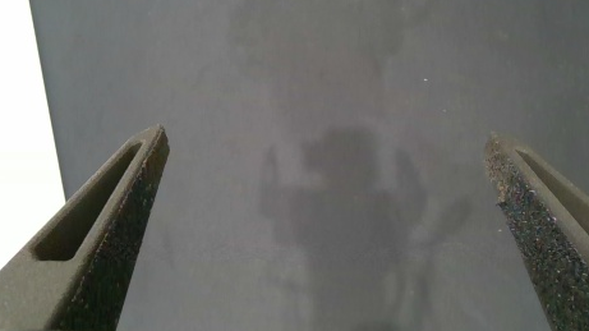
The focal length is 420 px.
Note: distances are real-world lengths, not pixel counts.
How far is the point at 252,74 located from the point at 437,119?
0.154 m

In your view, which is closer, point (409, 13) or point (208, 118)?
point (409, 13)

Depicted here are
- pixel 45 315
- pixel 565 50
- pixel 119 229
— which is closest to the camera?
pixel 45 315

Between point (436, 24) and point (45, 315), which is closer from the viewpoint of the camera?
point (45, 315)

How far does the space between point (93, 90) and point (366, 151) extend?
240 millimetres

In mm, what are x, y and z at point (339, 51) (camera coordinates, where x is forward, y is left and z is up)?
(331, -36, 91)

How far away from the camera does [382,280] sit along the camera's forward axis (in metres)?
0.348

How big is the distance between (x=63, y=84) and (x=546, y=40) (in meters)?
0.399

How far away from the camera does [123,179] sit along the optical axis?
9.7 cm

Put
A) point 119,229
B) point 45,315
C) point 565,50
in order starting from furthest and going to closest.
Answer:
point 565,50
point 119,229
point 45,315

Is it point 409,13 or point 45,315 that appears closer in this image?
point 45,315

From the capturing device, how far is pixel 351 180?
342mm

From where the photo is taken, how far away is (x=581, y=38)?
1.014ft

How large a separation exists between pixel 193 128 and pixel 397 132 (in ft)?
0.557

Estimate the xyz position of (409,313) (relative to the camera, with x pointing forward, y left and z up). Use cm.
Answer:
(34.8, -9.5, -12.3)

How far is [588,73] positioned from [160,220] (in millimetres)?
364

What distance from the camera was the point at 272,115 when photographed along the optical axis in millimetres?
343

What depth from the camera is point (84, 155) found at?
0.365 meters

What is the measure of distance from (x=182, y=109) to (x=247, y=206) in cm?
9.9

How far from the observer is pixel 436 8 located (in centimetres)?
31.9

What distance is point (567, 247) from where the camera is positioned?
3.35 inches

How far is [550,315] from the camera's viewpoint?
3.71 inches

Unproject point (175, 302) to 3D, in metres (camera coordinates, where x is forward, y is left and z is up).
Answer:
(0.372, 0.106, -0.122)
